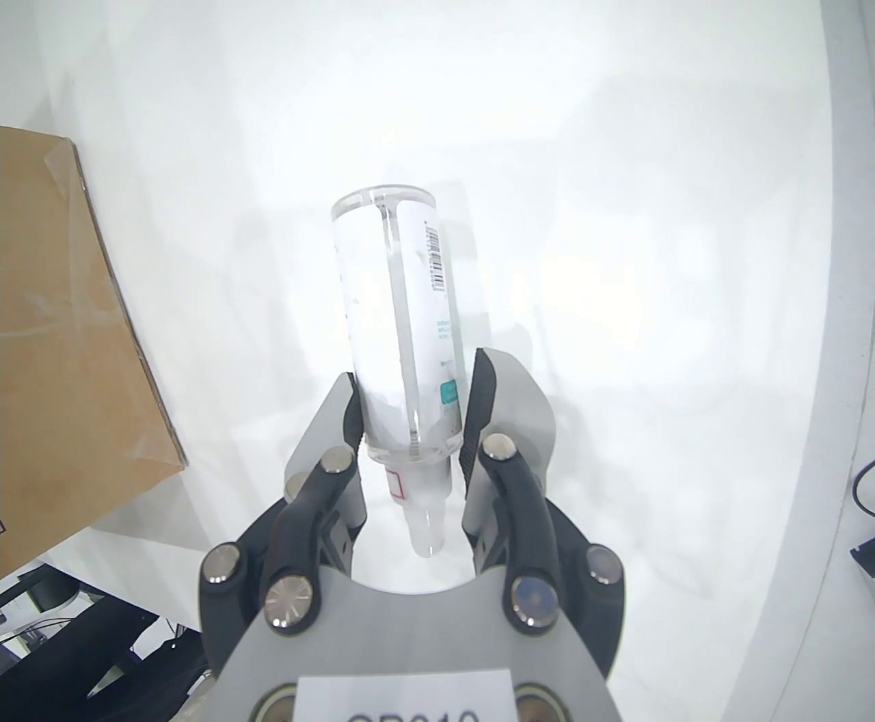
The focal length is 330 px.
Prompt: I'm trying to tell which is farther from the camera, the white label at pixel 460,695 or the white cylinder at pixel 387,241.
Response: the white cylinder

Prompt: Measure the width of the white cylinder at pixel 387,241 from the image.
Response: 0.033 m

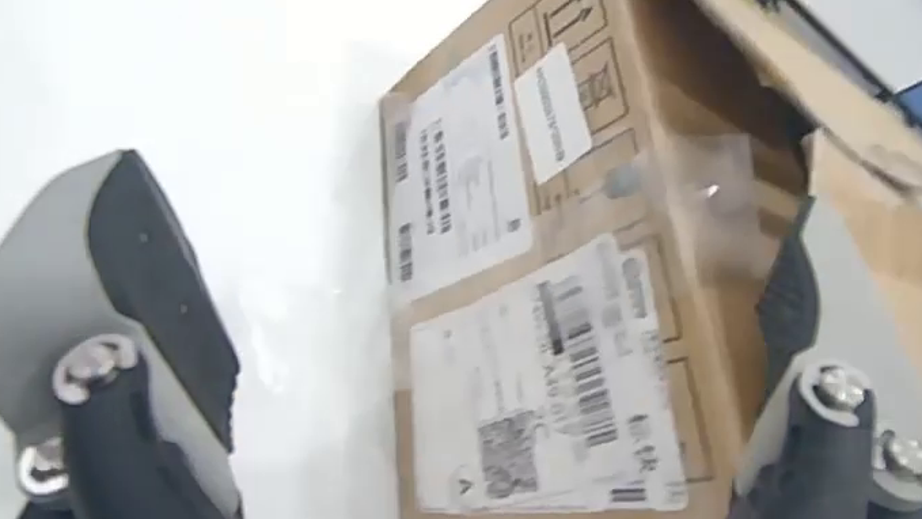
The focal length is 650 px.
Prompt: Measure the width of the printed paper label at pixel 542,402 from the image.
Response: 0.083 m

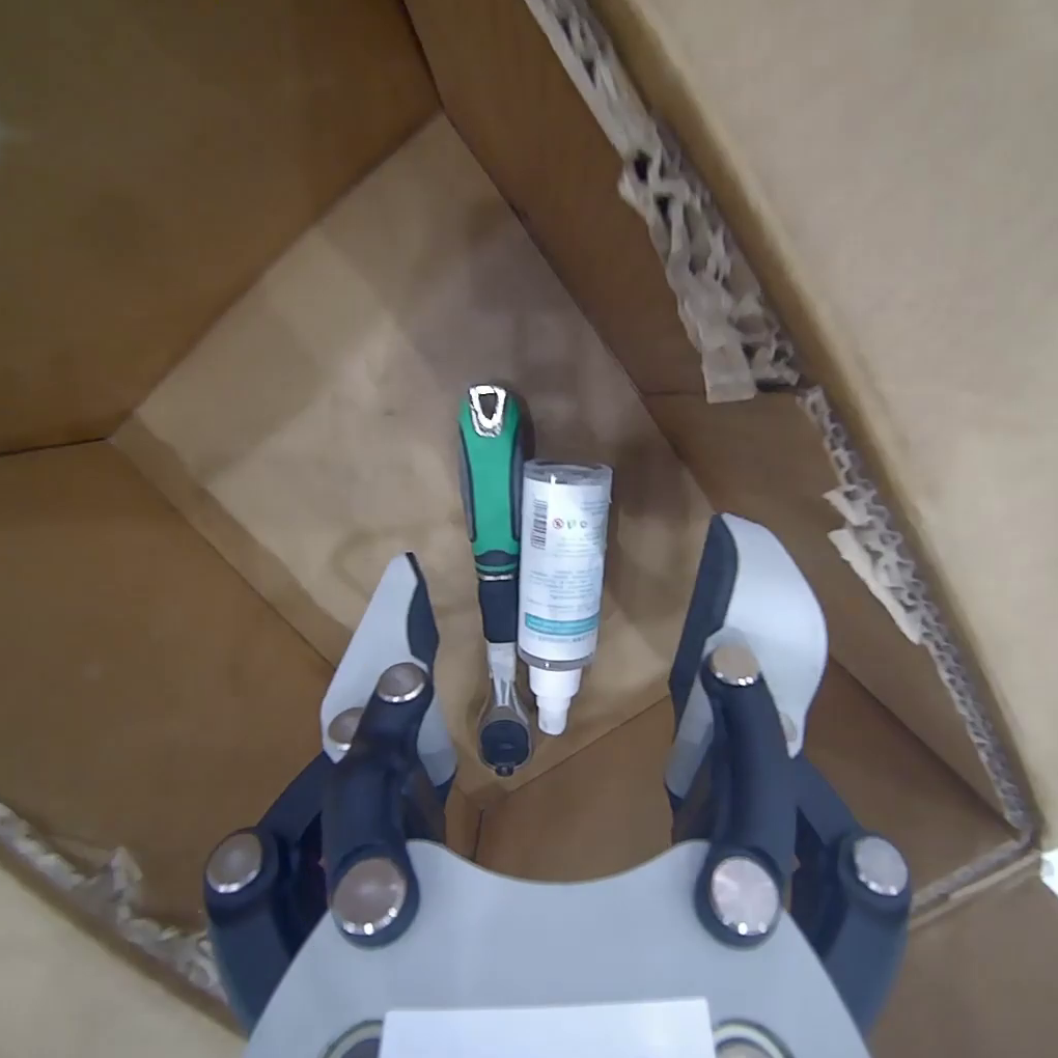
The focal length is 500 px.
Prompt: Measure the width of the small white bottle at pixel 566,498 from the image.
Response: 0.035 m

